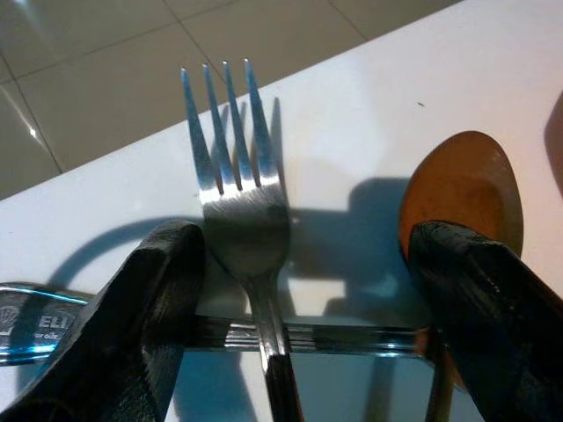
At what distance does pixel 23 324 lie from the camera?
94mm

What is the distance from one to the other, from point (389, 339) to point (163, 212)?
3.04 inches

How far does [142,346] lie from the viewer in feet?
0.202

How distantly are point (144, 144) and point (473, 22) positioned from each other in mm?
157

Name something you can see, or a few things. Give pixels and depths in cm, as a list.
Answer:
- silver metal fork (235,188): 11.3 cm
- brown wooden spoon (464,188): 11.7 cm

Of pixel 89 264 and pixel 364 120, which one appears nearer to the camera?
pixel 89 264

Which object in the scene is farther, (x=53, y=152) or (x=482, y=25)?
(x=53, y=152)

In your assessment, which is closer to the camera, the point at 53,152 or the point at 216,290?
the point at 216,290

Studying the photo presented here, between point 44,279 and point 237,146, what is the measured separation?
0.069 meters

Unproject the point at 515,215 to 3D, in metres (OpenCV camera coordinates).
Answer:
(0.076, 0.002, 0.117)

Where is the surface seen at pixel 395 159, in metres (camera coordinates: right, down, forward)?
(0.040, -0.018, 0.128)

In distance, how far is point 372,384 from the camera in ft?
0.326

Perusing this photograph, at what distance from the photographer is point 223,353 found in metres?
0.095

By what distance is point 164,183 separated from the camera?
0.115 meters

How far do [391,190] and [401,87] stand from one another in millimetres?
49

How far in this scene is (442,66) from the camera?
151mm

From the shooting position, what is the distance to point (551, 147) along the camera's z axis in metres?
0.137

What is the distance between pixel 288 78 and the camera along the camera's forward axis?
0.460 feet
